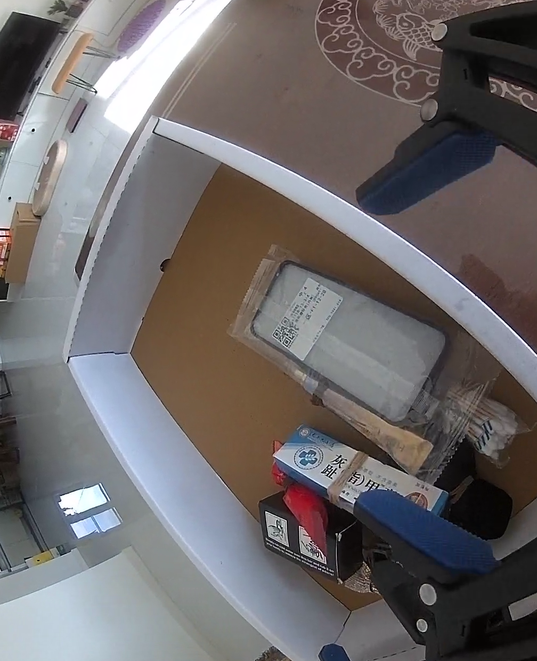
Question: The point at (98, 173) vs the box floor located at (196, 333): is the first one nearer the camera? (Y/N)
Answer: N.

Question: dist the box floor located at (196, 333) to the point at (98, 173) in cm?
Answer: 174.0 centimetres.

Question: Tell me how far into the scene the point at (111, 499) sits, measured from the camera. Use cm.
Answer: 174.8 centimetres.

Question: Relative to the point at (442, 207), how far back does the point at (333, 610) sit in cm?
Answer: 3.9 centimetres.

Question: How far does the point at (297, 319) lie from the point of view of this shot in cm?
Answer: 25.6 centimetres.

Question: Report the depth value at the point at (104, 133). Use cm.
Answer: 152.2 centimetres.

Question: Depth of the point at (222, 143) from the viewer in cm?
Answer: 20.7 centimetres.

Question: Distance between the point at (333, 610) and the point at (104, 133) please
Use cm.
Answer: 222.1 centimetres.

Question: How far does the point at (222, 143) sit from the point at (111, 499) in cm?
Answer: 220.1 centimetres.

